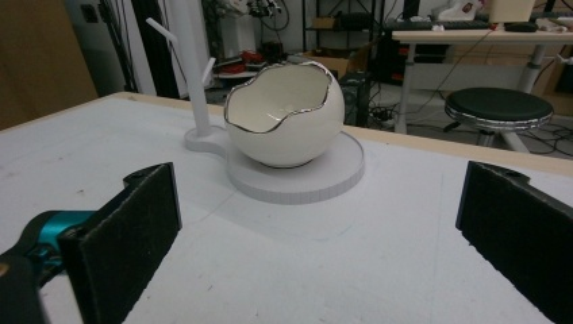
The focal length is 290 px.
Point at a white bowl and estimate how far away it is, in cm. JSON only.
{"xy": [293, 122], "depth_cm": 27.3}
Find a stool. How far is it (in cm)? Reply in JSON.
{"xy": [506, 111], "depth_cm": 94.9}
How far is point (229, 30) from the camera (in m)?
2.994
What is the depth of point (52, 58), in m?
1.323
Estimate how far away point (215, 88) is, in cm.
268.2
